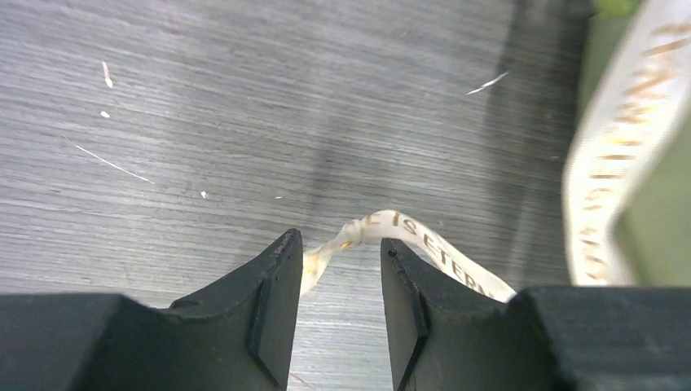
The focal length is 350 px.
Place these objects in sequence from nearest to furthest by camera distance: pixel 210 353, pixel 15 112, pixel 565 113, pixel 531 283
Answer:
pixel 210 353
pixel 15 112
pixel 565 113
pixel 531 283

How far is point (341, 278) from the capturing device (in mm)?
197

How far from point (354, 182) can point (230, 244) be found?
0.237ft

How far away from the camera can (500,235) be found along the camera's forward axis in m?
0.209

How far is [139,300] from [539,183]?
23.0cm

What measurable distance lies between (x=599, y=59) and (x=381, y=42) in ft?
0.392

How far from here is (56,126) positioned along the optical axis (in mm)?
156

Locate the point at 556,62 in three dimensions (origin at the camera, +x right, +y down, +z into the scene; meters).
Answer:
(0.116, -0.075, 0.192)

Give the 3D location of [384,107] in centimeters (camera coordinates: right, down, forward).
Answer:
(2.0, -4.6, 18.1)

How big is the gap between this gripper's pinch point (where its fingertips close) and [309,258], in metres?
0.045

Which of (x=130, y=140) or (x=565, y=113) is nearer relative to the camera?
(x=130, y=140)

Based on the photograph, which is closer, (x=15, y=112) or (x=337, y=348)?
(x=15, y=112)

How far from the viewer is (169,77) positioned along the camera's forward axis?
160 mm

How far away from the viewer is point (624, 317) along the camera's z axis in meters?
0.033

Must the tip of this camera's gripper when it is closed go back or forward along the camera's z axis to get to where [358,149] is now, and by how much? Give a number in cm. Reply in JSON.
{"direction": "forward", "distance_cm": 3.4}

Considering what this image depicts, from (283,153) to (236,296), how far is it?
0.108m

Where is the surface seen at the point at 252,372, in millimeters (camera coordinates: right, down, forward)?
(-19, 35, 70)

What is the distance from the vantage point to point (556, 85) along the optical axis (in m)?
0.195

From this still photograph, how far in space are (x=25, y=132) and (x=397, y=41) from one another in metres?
0.176

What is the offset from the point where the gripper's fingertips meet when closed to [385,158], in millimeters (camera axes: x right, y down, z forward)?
(23, -39, 37)

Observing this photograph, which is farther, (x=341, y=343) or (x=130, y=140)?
(x=341, y=343)

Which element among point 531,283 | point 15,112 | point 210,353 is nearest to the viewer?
point 210,353

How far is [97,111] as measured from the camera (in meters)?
0.158

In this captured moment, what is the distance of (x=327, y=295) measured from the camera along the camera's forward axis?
0.647 ft

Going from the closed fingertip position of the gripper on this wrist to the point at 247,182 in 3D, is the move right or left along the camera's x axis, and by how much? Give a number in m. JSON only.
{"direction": "left", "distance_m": 0.047}

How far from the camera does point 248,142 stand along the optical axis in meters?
0.173

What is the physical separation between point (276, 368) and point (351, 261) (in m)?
0.106
